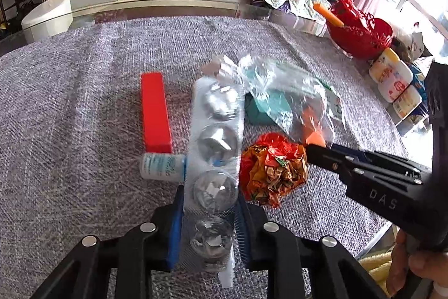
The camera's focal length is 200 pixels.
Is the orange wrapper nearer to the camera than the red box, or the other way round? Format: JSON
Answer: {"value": "orange wrapper"}
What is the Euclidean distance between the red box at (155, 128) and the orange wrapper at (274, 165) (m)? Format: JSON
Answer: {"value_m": 0.087}
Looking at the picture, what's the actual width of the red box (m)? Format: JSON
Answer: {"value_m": 0.019}
